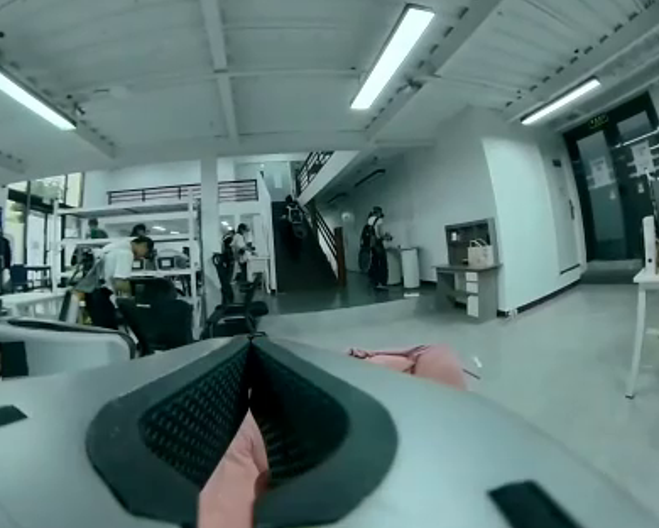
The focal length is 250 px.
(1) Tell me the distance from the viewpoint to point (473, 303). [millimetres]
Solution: 3428
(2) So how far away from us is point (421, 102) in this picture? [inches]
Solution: 115.8
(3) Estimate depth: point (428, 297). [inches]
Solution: 163.5
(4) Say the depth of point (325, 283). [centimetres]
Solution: 533.4
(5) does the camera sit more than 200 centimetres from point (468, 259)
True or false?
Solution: true
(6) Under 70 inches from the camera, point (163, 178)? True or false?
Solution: false
